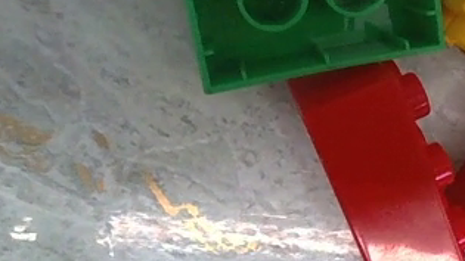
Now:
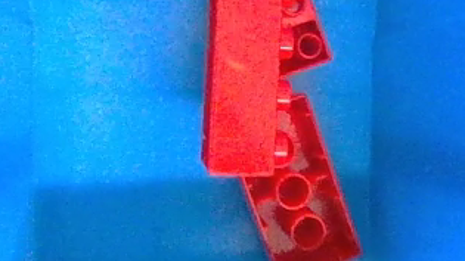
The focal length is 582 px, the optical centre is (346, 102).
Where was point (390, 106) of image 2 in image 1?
out of view
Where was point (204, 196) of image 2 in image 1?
out of view
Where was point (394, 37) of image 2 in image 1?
out of view
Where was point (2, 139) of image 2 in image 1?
out of view
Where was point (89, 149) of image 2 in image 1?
out of view
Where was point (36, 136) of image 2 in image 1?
out of view
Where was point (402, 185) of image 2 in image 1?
out of view
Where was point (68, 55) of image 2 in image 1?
out of view
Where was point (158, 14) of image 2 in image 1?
out of view
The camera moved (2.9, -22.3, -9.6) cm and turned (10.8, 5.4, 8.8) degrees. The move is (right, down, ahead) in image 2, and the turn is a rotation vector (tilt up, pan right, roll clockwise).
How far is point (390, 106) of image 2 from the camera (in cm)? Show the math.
Same point in image 1: out of view, so can't triangulate
Estimated depth: about 21.9 cm
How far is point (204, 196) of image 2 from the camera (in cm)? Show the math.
Same point in image 1: out of view, so can't triangulate
Estimated depth: about 21.9 cm
